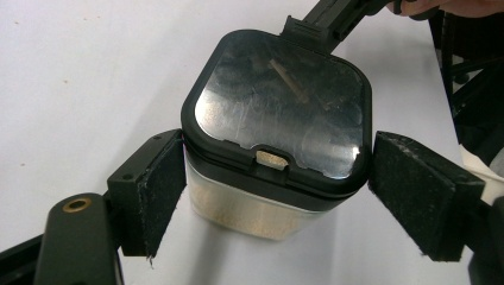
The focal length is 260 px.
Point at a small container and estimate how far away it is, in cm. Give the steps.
Position in the image: (277, 107)
Endpoints: (184, 108), (367, 170)
Span in pixels = √((367 − 184)² + (170 − 108)²) = 193 px
Physical span ≈ 6.5 cm
Depth = focal length × physical span / span in pixels = 260 × 6.5 / 193 = 8.8 cm
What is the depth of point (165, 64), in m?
0.220
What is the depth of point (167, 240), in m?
0.150
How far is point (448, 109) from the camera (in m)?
0.251
